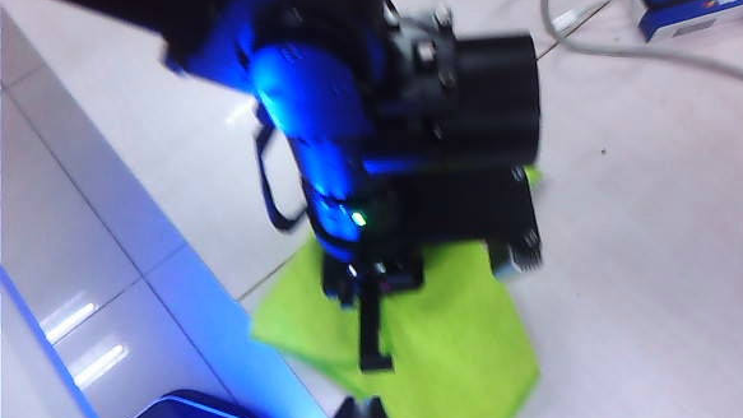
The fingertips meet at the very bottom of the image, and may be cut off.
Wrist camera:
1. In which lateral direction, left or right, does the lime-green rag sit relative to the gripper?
right
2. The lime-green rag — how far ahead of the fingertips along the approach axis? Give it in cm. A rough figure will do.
~19 cm
